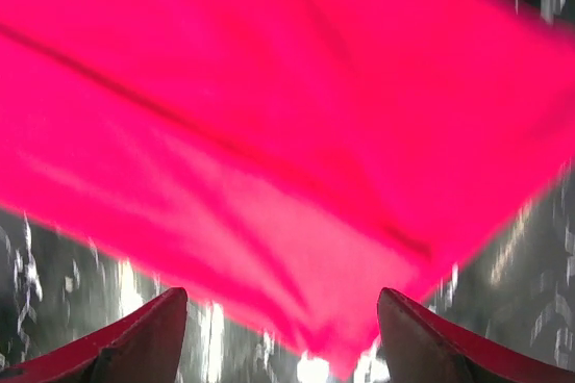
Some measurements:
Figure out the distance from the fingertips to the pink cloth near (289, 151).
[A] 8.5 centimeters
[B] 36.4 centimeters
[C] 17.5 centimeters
A
